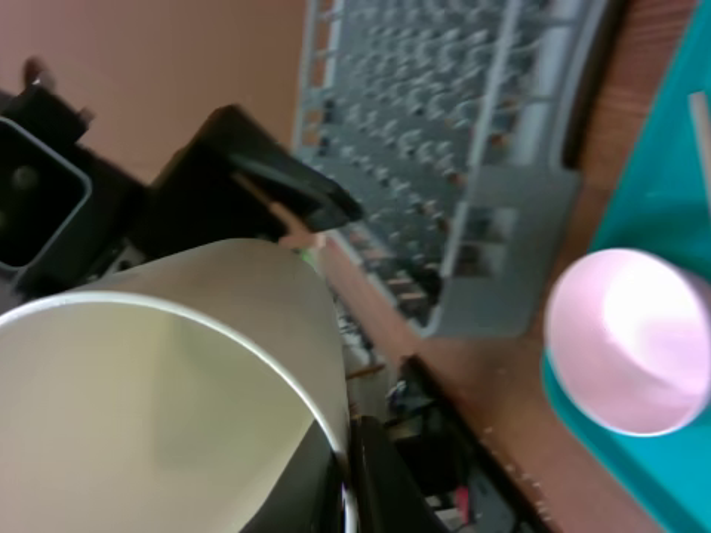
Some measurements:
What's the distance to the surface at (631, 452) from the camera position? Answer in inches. 14.1 inches
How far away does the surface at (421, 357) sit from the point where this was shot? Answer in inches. 24.6 inches
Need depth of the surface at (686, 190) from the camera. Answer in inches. 12.6 inches
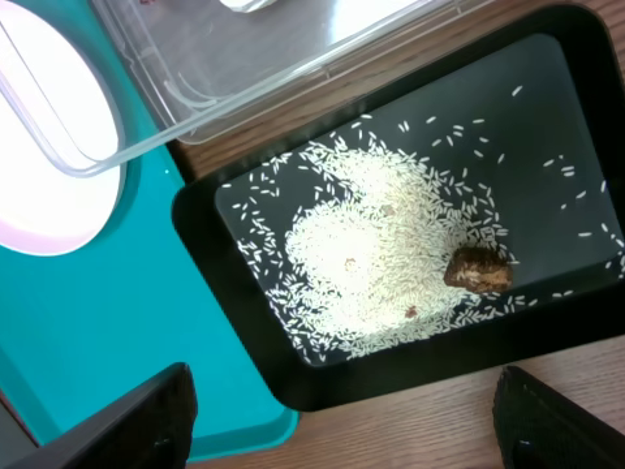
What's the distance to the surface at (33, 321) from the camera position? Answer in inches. 16.5 inches
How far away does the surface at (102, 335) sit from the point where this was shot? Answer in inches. 15.8 inches
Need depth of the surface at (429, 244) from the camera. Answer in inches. 11.2 inches
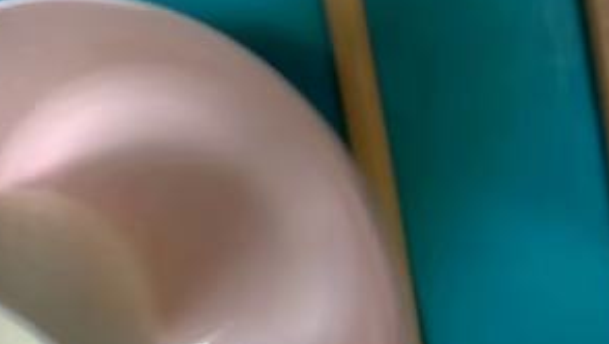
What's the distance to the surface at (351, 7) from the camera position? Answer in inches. 5.8 inches
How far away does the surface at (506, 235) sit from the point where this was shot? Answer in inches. 5.9 inches
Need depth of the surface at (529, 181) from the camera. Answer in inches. 5.8 inches
